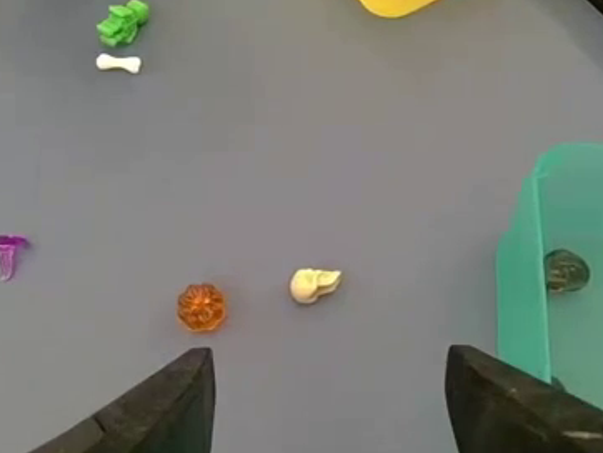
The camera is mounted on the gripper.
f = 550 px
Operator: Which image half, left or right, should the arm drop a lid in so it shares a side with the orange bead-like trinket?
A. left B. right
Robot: A.
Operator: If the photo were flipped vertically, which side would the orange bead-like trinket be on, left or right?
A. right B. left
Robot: B.
